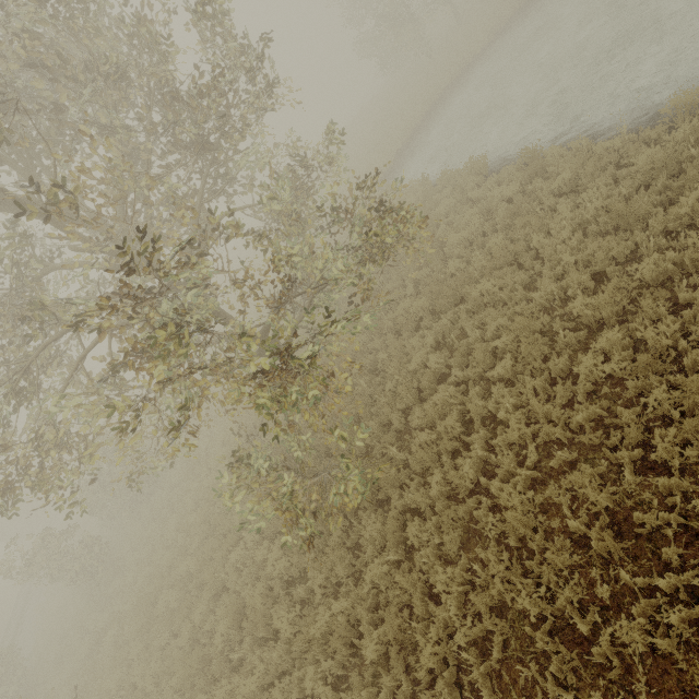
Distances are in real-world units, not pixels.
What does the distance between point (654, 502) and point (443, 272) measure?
776cm

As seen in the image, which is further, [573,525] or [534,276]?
[534,276]

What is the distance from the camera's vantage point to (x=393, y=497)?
7395 millimetres

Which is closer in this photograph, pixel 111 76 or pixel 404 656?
pixel 404 656

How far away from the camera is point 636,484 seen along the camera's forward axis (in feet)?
16.2

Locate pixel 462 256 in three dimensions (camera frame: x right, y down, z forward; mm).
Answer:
(3467, -2864, 10719)

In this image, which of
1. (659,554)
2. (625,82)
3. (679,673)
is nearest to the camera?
(679,673)

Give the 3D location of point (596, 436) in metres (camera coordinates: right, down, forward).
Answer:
(3.80, 1.33, 5.37)

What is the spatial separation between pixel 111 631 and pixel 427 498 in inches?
519

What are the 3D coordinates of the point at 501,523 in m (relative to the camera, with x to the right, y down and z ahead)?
(2.53, 2.90, 5.81)

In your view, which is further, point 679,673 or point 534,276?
point 534,276

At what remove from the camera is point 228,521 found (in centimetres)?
1121

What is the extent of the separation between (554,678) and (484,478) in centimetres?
260

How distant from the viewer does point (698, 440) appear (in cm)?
466

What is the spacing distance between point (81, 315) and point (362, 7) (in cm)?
3246

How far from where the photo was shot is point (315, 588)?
7199mm

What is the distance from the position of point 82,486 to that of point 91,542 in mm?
2924

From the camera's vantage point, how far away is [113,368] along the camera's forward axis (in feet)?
18.4

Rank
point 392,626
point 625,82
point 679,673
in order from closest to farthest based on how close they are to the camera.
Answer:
point 679,673
point 392,626
point 625,82

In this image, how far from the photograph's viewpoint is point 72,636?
15359 millimetres

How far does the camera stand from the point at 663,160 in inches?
272

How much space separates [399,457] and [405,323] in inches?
162

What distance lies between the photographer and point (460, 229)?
37.1ft
